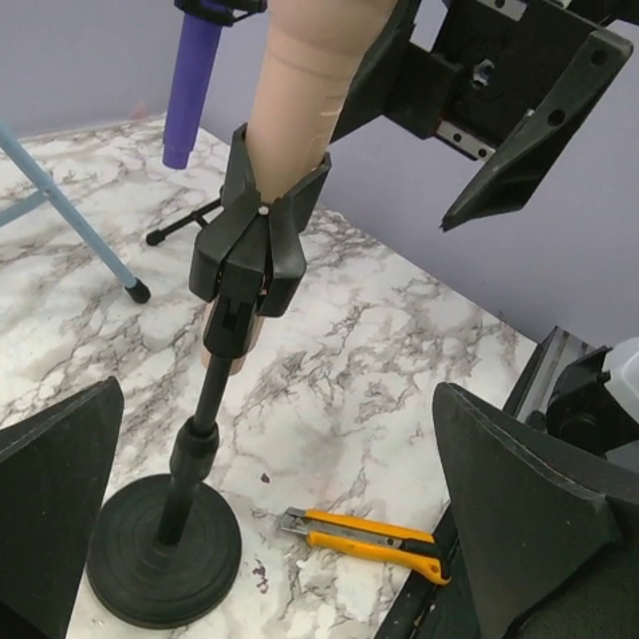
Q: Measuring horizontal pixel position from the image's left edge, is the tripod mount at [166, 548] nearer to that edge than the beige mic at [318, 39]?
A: yes
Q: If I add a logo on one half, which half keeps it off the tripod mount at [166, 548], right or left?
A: right
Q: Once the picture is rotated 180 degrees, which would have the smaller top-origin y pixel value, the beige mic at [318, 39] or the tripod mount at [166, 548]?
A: the tripod mount
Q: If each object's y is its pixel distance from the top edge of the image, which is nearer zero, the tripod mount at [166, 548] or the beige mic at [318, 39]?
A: the beige mic
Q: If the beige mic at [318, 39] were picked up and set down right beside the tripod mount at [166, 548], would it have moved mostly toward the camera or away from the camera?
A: away from the camera
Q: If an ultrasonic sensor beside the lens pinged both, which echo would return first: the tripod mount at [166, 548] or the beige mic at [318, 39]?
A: the beige mic
